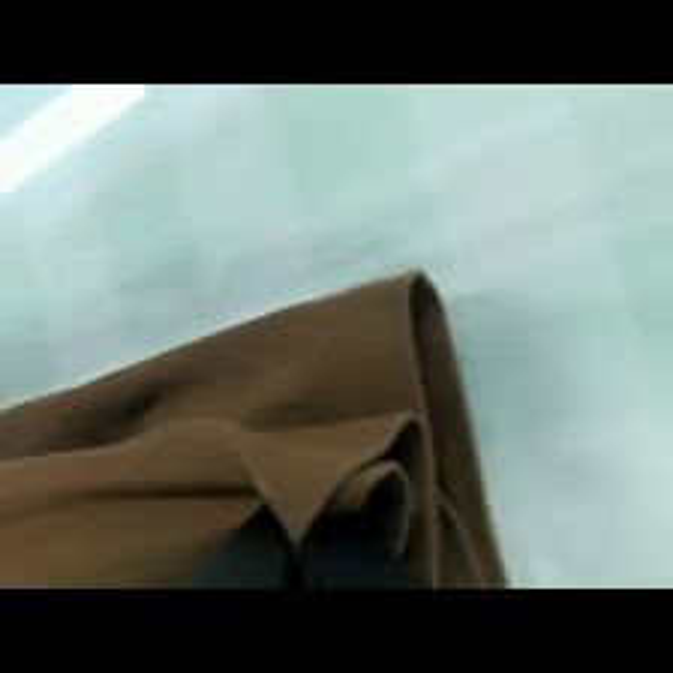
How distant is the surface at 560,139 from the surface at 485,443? Approx. 78mm
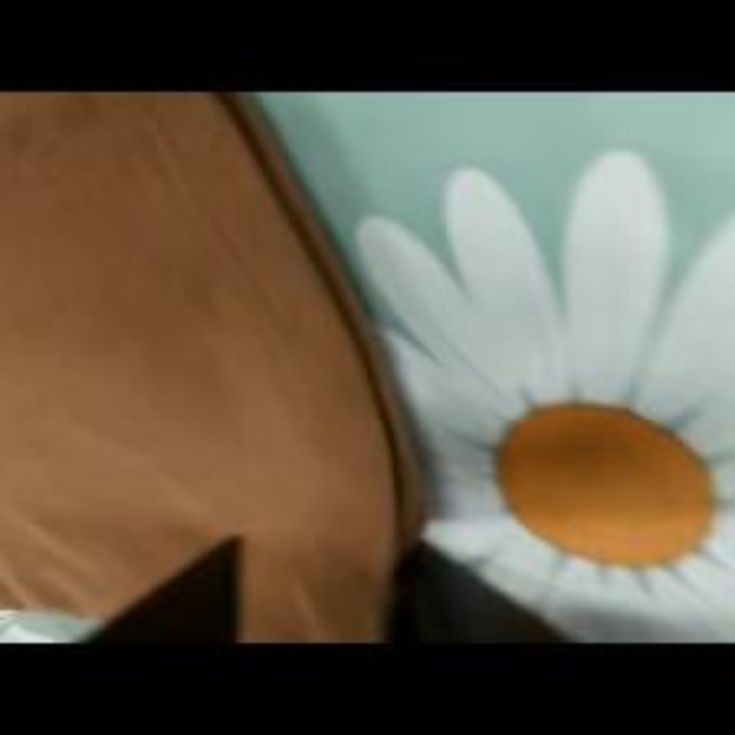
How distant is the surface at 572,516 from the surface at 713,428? Approx. 33mm
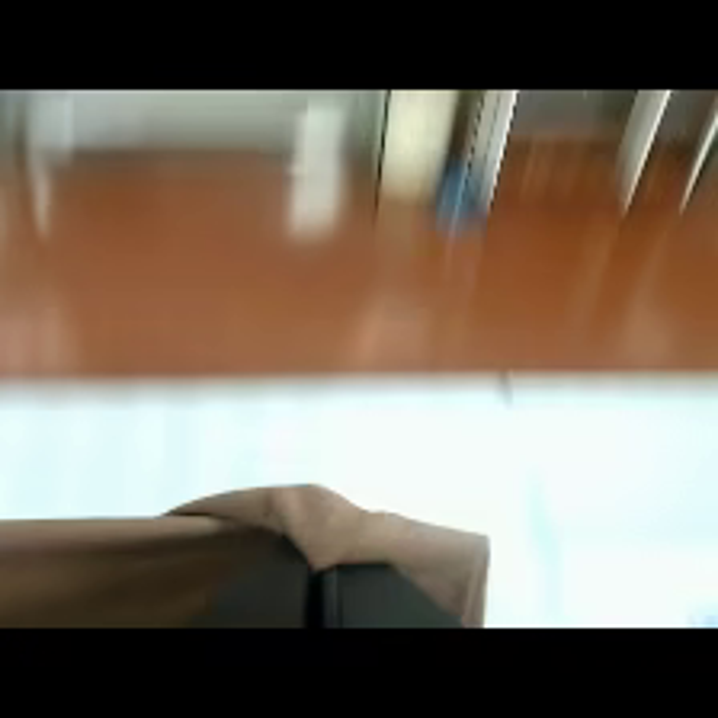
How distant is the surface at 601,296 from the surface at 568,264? Approx. 86mm
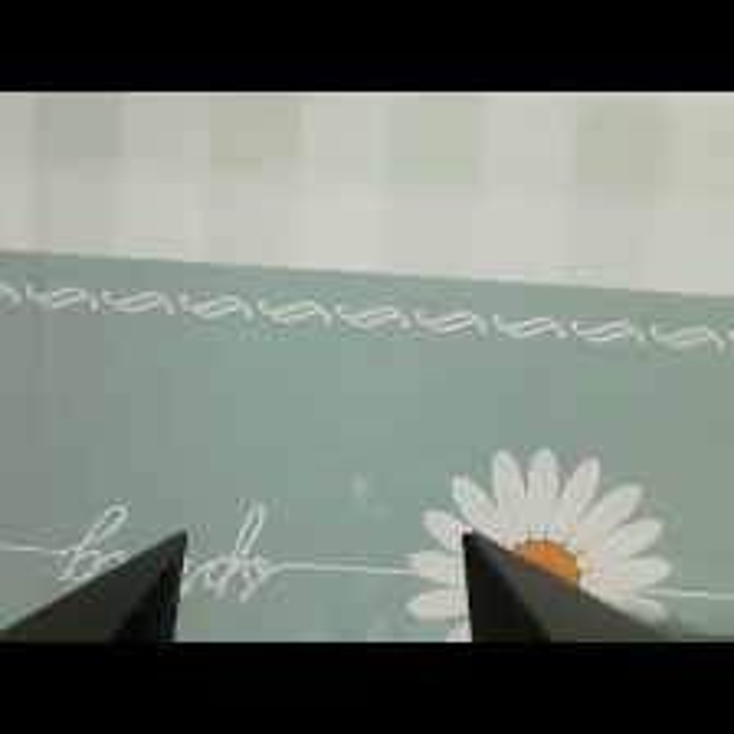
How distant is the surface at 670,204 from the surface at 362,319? Approx. 144mm
